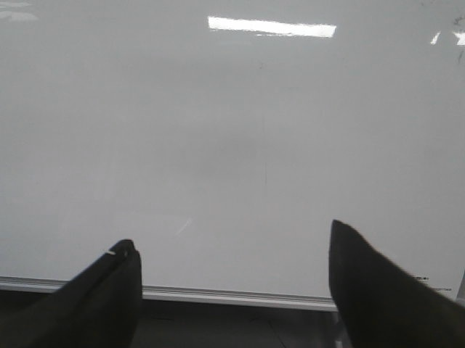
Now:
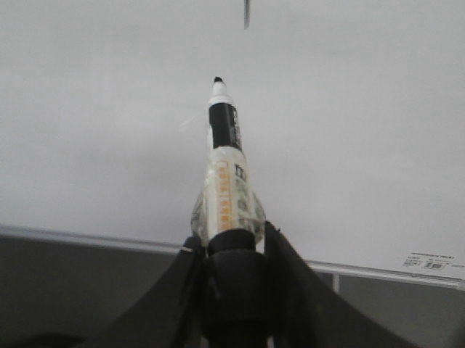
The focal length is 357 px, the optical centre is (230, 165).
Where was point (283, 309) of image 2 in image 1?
on the gripper
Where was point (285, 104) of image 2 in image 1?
[257, 131]
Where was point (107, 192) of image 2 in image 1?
[113, 229]
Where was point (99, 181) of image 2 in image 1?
[108, 217]
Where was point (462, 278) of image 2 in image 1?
hidden
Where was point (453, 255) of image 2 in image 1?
[426, 276]
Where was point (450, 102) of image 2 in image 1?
[375, 121]
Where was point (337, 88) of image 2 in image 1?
[292, 115]
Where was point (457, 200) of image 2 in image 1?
[409, 211]
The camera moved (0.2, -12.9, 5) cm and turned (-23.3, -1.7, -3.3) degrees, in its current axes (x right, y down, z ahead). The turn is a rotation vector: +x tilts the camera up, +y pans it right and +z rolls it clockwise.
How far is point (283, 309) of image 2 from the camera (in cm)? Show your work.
In image 1: it moves with the camera, so can't triangulate
Depth ≈ 7.3 cm
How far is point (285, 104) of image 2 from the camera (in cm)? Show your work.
In image 1: (257, 131)
Lens distortion: small
With the camera's turn undone = (257, 131) rotated by (23.3, 1.7, 3.3) degrees = (279, -29)
Parallax in y = -29 - 104 = -133 px
Pixels from centre = -29 - 165 = -194 px
Depth = (focal length × move down - pixels from centre × move ahead) / parallax = (357 × (-12.9) - (-194) × 5) / (-133) = (-4605.3 - (-970)) / (-133) = -3635.3 / (-133) = 27.3 cm
